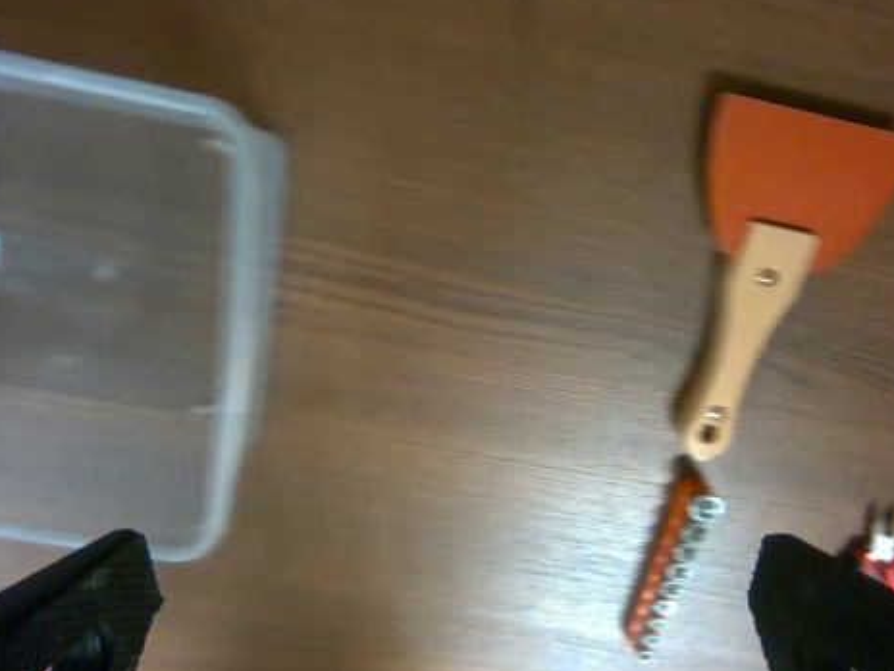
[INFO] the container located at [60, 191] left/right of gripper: Left
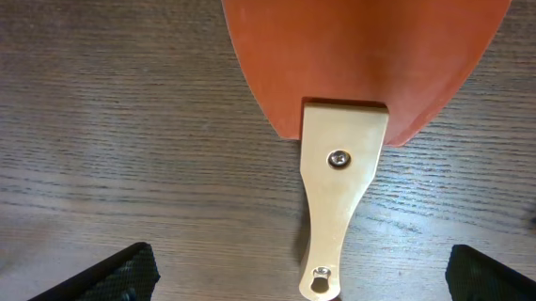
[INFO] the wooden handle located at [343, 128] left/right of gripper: Right
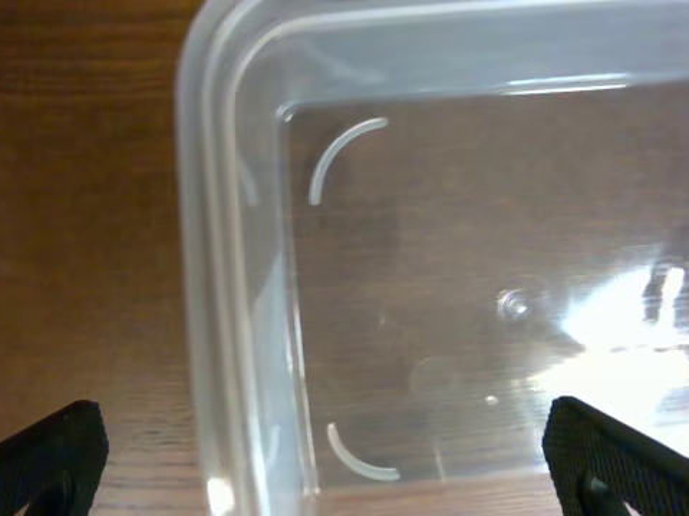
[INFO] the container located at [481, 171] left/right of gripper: Right
